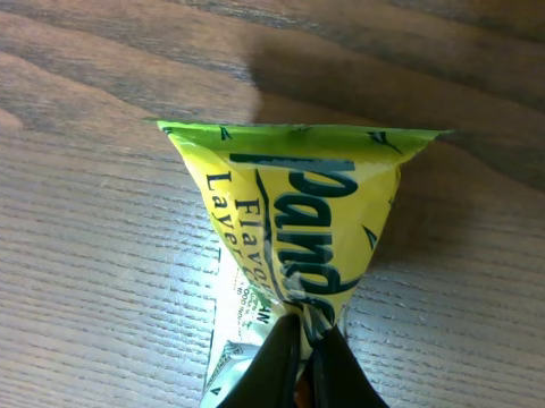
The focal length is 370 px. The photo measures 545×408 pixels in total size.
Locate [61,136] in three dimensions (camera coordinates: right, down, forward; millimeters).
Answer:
(-64, -21, 118)

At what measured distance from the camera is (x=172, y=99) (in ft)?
0.35

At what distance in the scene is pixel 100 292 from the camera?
0.13 metres

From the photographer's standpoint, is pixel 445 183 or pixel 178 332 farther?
pixel 178 332

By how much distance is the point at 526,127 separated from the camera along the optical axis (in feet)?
0.29

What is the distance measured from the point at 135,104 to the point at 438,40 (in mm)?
85

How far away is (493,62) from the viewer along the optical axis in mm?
87

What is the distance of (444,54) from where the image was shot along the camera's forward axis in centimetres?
8.9

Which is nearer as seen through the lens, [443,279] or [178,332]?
[443,279]

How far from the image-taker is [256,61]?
100 mm

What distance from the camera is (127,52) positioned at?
108 mm

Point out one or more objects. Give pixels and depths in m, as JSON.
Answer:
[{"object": "green-yellow snack packet", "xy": [301, 215], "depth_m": 0.076}]

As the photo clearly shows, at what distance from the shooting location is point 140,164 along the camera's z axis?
115mm

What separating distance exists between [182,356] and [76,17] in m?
0.11

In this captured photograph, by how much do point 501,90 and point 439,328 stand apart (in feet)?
0.23

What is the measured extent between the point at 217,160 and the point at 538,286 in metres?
0.09

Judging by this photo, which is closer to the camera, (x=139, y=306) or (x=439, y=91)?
(x=439, y=91)

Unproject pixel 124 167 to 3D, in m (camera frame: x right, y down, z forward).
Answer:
(-0.045, -0.011, 0.116)
